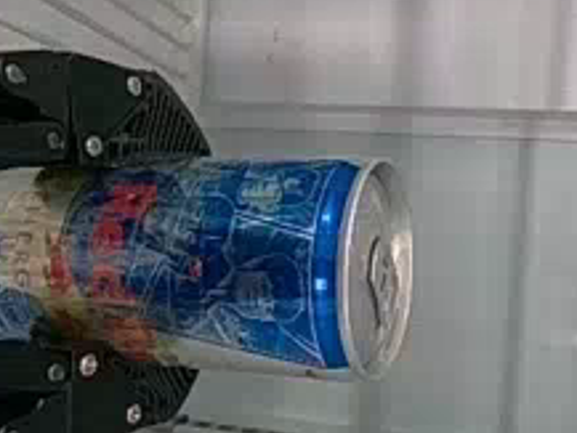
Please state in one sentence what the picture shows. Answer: The picture shows a black gripper holding a predominantly blue drinks can on its side in front of a pale background.
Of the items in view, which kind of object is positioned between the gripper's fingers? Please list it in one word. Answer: Can
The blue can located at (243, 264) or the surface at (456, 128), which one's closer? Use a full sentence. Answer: When the surface at (456, 128) and the blue can located at (243, 264) are compared by distance to the camera, the closer is the blue can located at (243, 264).
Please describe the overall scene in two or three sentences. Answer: A beverage can with blue, red and cream colouring lies sideways between two black gripper fingers, with its silver top facing right. The background consists of pale grey and white surfaces with faint ridges and edges.
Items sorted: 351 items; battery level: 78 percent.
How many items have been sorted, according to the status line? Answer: The status line reports that 351 items have been sorted.
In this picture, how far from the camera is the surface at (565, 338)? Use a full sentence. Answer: In this image, the depth of the surface at (565, 338) is roughly 29.9 cm.
